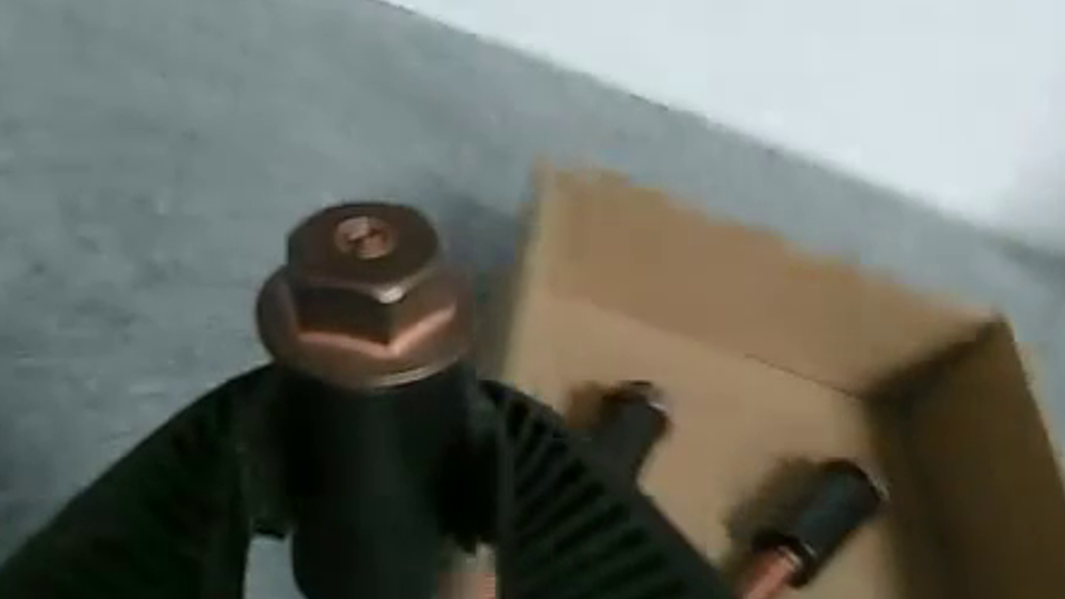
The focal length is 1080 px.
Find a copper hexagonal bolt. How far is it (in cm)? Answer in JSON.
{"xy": [364, 309], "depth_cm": 10.7}
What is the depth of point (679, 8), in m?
0.422
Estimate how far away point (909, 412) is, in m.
0.337
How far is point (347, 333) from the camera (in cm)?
10.9
